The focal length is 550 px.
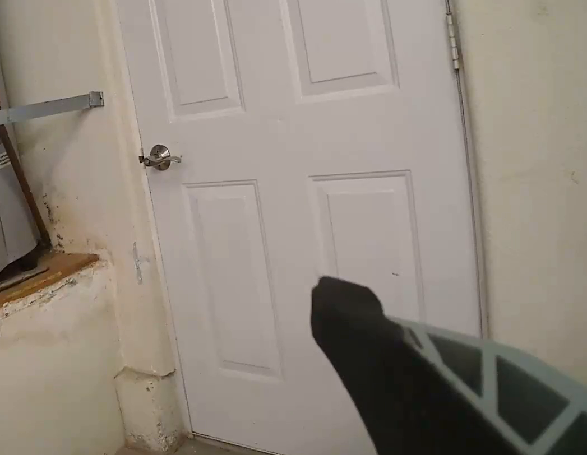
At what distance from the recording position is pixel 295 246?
52.90 inches

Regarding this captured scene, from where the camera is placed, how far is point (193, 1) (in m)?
1.260

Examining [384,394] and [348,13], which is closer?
[384,394]

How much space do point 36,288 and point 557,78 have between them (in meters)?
1.238

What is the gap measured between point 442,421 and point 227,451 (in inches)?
65.57

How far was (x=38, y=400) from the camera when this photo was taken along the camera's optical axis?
1.327 m

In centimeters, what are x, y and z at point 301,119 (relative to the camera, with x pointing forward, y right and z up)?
(124.3, 2.9, 23.7)

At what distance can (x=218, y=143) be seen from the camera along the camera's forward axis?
134.5 cm

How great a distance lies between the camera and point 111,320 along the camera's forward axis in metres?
1.575

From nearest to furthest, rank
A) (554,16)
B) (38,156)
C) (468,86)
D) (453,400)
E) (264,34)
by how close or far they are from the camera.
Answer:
(453,400)
(554,16)
(468,86)
(264,34)
(38,156)

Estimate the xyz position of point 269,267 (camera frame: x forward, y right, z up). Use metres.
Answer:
(1.390, -0.048, -0.102)

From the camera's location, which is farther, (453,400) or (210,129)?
(210,129)

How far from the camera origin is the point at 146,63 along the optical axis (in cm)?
136.0

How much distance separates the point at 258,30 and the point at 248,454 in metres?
1.162

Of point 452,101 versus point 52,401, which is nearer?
point 452,101

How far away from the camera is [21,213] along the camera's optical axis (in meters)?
1.444

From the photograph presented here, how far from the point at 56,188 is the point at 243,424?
2.903 ft

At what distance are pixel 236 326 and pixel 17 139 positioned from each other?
0.905 m

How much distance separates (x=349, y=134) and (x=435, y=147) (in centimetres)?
17.6

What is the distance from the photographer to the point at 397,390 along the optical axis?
0.092 meters

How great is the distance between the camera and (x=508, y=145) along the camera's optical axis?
1.064 m

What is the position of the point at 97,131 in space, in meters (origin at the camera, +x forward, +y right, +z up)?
(1.458, -0.531, 0.263)

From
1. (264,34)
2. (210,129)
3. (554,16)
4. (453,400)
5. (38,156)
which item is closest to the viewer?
(453,400)
